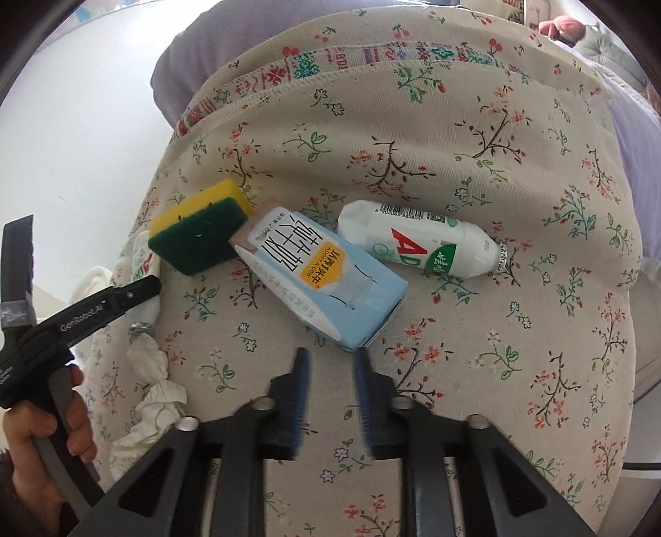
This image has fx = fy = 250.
Prompt: Estimate the distance between the camera and pixel (532, 229).
A: 19.9 cm B: 13.4 cm C: 29.7 cm D: 44.3 cm
Response: B

Prompt: Estimate the distance between the camera and pixel (393, 265).
A: 11.7 cm B: 18.0 cm
Response: B

Prompt: Estimate the distance between the camera and pixel (485, 202).
A: 20.9 cm B: 13.3 cm C: 32.9 cm
Response: B

